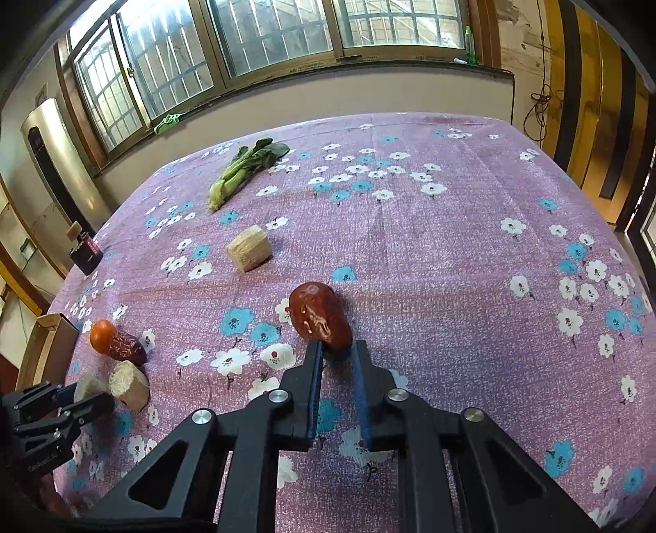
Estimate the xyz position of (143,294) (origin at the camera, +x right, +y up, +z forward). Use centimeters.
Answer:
(-20.0, -1.2, 20.8)

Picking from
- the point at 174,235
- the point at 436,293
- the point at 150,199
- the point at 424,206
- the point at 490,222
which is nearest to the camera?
the point at 436,293

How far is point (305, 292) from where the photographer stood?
0.137 metres

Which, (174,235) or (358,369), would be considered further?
(174,235)

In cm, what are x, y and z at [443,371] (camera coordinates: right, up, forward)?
(5.8, -4.8, 12.1)

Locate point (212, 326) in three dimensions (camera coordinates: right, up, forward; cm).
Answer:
(-8.8, -3.2, 16.6)

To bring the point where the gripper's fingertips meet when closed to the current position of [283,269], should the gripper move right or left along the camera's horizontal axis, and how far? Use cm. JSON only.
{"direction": "left", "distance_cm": 4.0}

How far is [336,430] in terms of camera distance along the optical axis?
112 mm

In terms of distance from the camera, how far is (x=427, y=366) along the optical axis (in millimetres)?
125

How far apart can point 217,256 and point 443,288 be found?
0.633ft

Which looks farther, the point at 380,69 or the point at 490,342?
the point at 380,69

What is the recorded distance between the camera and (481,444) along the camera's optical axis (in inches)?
1.95

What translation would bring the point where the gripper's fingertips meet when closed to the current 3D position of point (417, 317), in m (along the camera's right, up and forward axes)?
(0.049, 0.015, 0.016)

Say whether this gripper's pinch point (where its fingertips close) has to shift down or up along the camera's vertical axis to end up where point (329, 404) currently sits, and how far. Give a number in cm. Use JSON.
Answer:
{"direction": "down", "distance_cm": 2.7}

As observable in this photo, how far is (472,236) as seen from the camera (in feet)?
0.585

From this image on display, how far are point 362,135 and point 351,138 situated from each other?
2.1 centimetres

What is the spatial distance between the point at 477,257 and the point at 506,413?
0.112m

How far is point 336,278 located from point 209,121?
4.361ft

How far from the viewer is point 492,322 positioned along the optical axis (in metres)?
0.131

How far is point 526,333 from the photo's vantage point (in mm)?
120

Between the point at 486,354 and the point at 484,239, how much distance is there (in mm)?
98

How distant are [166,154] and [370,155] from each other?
1488mm

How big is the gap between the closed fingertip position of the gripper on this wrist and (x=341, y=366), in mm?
12

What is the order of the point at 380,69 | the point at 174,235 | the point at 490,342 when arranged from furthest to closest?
the point at 380,69 → the point at 174,235 → the point at 490,342

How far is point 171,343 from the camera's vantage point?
0.161 meters

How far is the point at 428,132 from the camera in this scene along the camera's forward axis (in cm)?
33.0
